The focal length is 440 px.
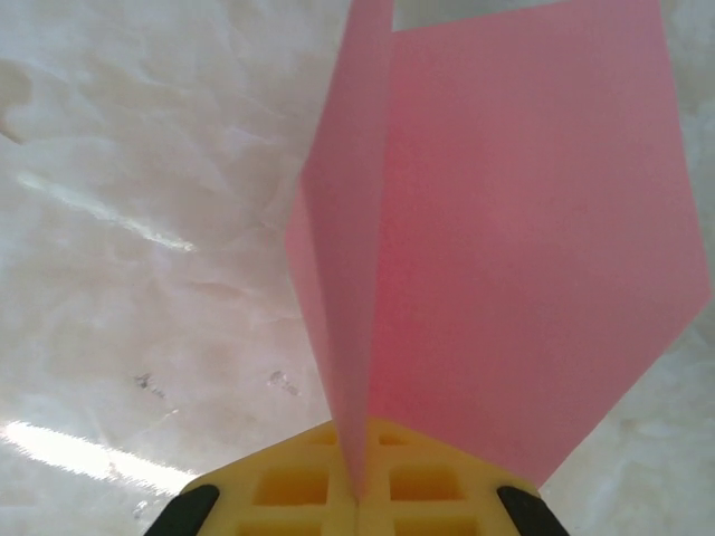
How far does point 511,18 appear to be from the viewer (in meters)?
0.20

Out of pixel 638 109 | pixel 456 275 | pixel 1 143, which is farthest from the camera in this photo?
pixel 638 109

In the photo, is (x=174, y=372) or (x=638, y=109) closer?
(x=174, y=372)

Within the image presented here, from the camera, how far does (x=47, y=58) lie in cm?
15.6

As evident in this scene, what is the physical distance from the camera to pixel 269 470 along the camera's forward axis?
0.226 feet

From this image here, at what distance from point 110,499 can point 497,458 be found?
0.18 metres

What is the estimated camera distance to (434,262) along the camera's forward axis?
0.674 feet

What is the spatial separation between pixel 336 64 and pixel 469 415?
0.571 feet

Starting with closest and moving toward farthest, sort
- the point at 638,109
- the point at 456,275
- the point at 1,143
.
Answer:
the point at 1,143, the point at 456,275, the point at 638,109

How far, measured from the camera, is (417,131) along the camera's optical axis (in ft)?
0.65

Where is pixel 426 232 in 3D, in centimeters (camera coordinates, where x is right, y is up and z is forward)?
(3.1, 1.9, 20.3)

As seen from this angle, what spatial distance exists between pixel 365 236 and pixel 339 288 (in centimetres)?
2.6

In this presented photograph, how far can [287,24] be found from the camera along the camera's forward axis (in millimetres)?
178

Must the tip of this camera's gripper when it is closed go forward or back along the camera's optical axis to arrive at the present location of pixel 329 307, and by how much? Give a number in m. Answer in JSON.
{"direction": "forward", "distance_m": 0.099}

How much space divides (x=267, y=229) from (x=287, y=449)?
120 mm

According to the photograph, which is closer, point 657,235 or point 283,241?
point 283,241

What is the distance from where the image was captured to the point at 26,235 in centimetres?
15.8

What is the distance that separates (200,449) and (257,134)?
131mm

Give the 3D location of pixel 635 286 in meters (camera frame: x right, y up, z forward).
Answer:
(0.151, -0.007, 0.236)

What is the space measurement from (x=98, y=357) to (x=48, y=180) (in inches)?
2.70

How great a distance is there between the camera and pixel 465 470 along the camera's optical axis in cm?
6.8

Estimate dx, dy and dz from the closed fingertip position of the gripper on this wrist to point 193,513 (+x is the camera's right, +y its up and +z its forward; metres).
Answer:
(-0.022, 0.004, -0.036)

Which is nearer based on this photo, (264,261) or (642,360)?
(264,261)

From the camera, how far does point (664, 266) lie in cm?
24.1

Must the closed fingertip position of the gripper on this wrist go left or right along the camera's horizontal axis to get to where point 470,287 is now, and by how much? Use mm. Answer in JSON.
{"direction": "right", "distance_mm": 54}

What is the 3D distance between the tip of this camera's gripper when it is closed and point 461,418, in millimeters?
136

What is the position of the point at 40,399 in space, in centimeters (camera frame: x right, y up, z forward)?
(-11.9, -4.7, 16.3)
